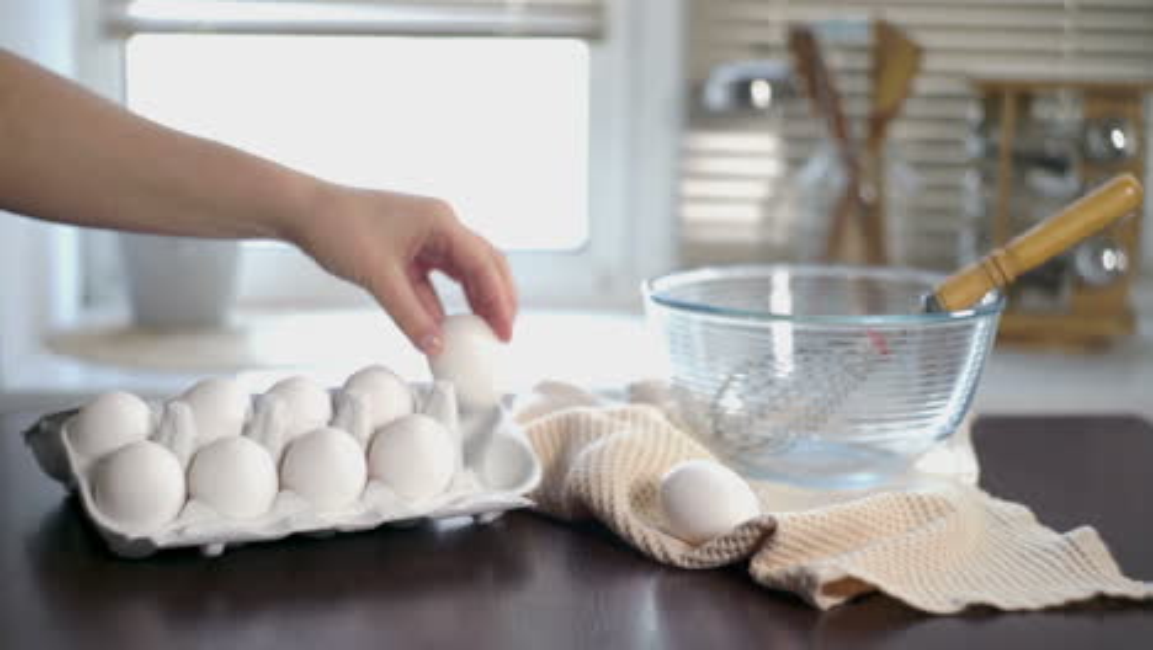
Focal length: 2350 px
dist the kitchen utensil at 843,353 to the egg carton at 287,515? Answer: Looks like 0.31 m.
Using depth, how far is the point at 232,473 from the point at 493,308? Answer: I get 0.21 m.
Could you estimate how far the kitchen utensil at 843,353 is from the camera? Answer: 1.26 m or so.
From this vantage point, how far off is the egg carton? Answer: 1.15 m.
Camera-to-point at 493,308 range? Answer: The point at 493,308 sits about 1.30 m away.
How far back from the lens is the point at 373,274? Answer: I'd estimate 1.28 m.
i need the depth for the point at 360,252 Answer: The point at 360,252 sits about 1.28 m away.
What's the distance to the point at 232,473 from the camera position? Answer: About 1.15 m.
